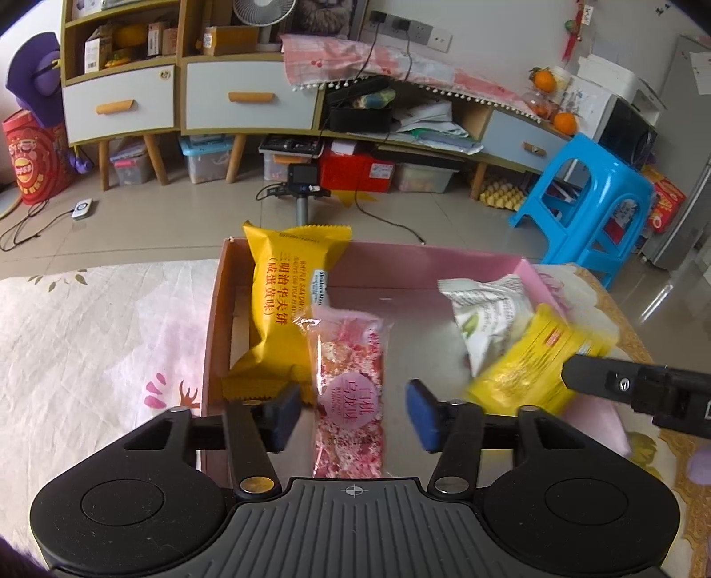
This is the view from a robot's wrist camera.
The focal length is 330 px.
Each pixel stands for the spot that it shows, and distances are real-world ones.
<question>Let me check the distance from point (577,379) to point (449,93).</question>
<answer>approx. 97.0cm</answer>
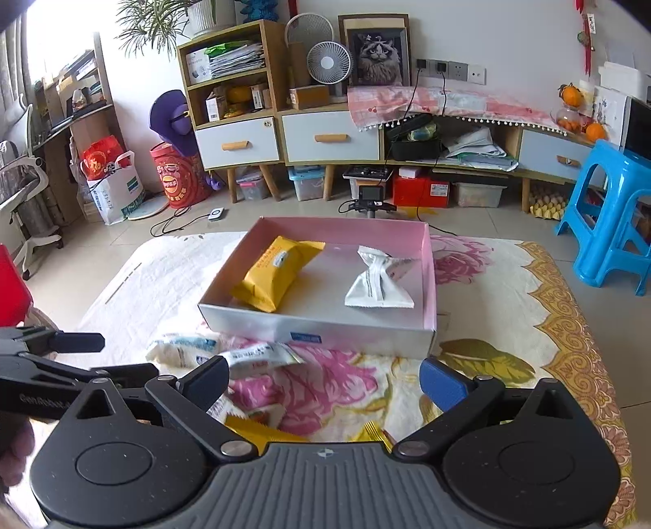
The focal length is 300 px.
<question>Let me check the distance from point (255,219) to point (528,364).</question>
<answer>approx. 113.4cm</answer>
